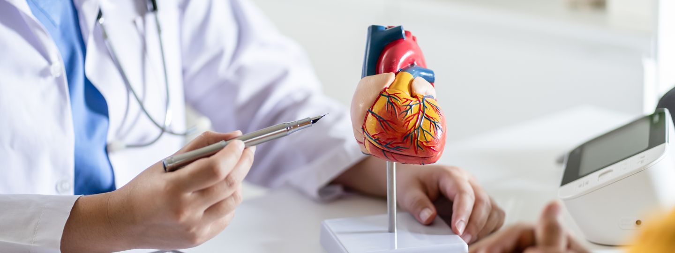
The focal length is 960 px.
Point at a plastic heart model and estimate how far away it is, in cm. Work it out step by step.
Location: (398, 102)
Endpoints: (387, 28), (412, 163)
Apparent span = sqrt((412 - 387)**2 + (163 - 28)**2) = 137 px
Actual span ~ 11.0 cm
Depth = focal length * actual span / apparent span = 960 * 11.0 / 137 = 77.1 cm
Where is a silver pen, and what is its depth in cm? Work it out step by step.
Location: (244, 138)
Endpoints: (162, 162), (324, 115)
Apparent span = sqrt((324 - 162)**2 + (162 - 115)**2) = 169 px
Actual span ~ 13.5 cm
Depth = focal length * actual span / apparent span = 960 * 13.5 / 169 = 76.7 cm
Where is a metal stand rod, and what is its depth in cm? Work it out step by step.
Location: (391, 196)
Endpoints: (391, 162), (392, 232)
Apparent span = sqrt((392 - 391)**2 + (232 - 162)**2) = 70 px
Actual span ~ 6.3 cm
Depth = focal length * actual span / apparent span = 960 * 6.3 / 70 = 86.4 cm
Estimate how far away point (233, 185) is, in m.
0.747
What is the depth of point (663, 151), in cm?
83.5
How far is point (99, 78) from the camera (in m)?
1.003
